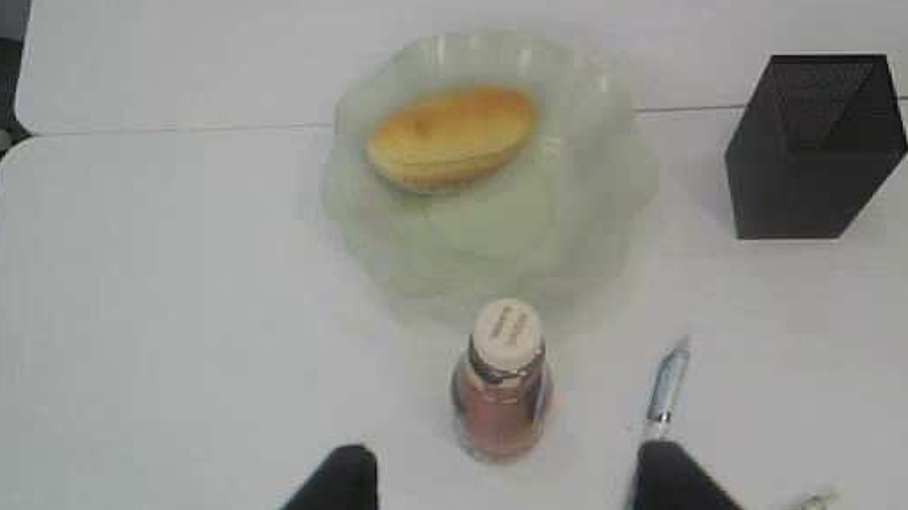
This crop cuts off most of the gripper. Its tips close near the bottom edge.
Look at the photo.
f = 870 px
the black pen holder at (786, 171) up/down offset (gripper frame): down 56 millimeters
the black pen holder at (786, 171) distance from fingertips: 449 millimeters
